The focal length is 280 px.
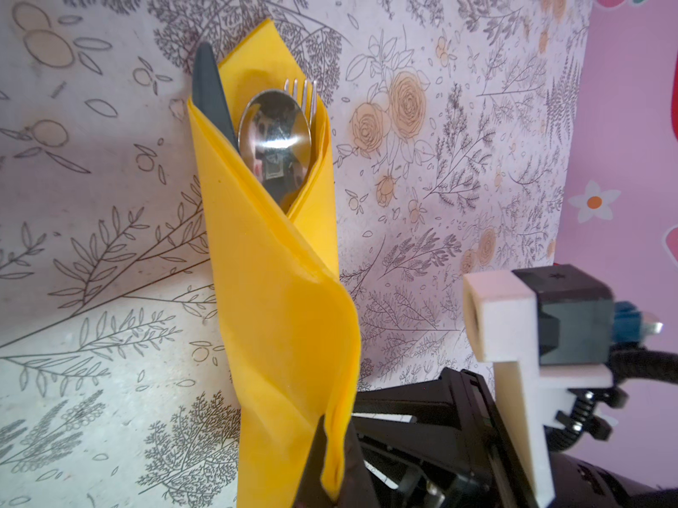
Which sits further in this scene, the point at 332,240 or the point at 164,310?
the point at 332,240

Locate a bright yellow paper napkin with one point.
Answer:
(284, 286)

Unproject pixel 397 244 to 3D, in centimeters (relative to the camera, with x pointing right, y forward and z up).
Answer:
(4.4, 21.6, 0.6)

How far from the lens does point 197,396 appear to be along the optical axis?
0.14 m

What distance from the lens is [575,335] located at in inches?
4.19

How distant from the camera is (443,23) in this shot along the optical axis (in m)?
0.21

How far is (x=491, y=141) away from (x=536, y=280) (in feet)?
0.68

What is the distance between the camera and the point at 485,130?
0.887 feet

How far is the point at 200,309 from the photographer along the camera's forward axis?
133 millimetres

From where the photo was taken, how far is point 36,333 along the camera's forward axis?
9.9 cm

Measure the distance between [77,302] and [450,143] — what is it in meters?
0.25

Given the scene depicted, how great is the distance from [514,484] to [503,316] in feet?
0.24

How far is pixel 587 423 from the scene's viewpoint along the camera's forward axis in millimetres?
126

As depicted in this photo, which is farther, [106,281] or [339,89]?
[339,89]

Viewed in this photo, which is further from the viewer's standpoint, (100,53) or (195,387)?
(195,387)

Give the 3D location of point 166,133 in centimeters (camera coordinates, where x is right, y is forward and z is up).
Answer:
(-6.9, 11.5, 4.5)

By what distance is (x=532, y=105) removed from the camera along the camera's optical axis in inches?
12.68

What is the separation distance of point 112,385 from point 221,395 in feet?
0.16
